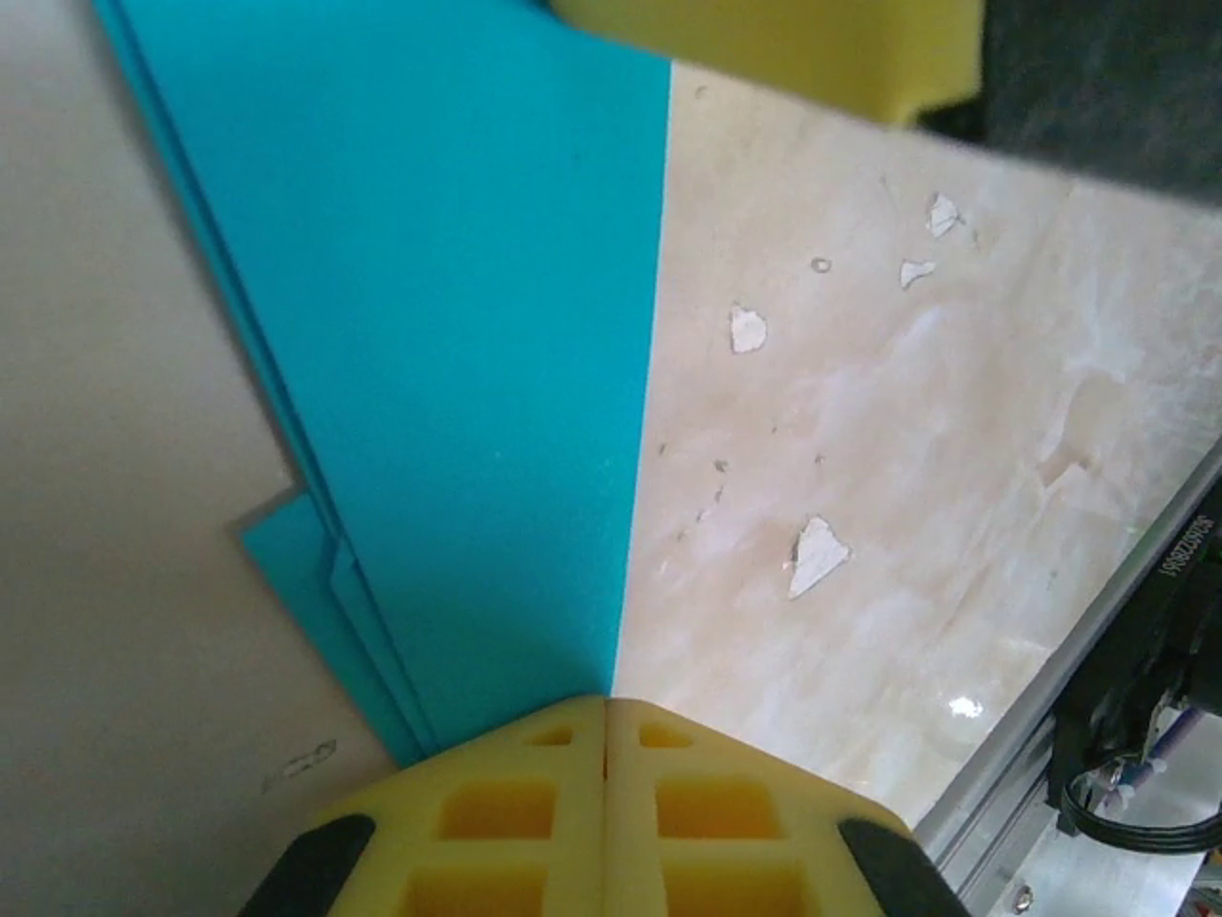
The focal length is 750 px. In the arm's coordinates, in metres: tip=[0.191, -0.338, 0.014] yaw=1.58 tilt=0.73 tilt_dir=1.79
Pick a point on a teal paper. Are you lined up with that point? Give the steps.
Teal paper: pixel (426, 180)
Spot straight below the gripper: (594, 731)
Error right in the picture ≈ -0.019 m
Error up in the picture ≈ 0.064 m
Picture right, in the arm's axes = (cos(yaw), sin(yaw)) = (cos(1.58), sin(1.58)) = (-0.009, 1.000)
Picture up, in the arm's axes = (-sin(yaw), cos(yaw)) = (-1.000, -0.009)
Move = error right · picture right + error up · picture up = -0.019 · (-0.009, 1.000) + 0.064 · (-1.000, -0.009) = (-0.064, -0.020) m
Goal = tip + move = (0.191, -0.338) + (-0.064, -0.020) = (0.127, -0.358) m
Distance to move = √((-0.064)² + (-0.020)²) = 0.067 m
Lined up (within 0.02 m)? 0.067 ≥ 0.02, so no
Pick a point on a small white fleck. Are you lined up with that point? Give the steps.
Small white fleck: pixel (749, 329)
Spot straight below the gripper: (594, 731)
Error right in the picture ≈ 0.025 m
Error up in the picture ≈ 0.048 m
Picture right, in the arm's axes = (cos(yaw), sin(yaw)) = (cos(1.58), sin(1.58)) = (-0.009, 1.000)
Picture up, in the arm's axes = (-sin(yaw), cos(yaw)) = (-1.000, -0.009)
Move = error right · picture right + error up · picture up = 0.025 · (-0.009, 1.000) + 0.048 · (-1.000, -0.009) = (-0.048, 0.025) m
Goal = tip + move = (0.191, -0.338) + (-0.048, 0.025) = (0.143, -0.313) m
Distance to move = √((-0.048)² + 0.025²) = 0.054 m
Lined up (within 0.02 m)? 0.054 ≥ 0.02, so no
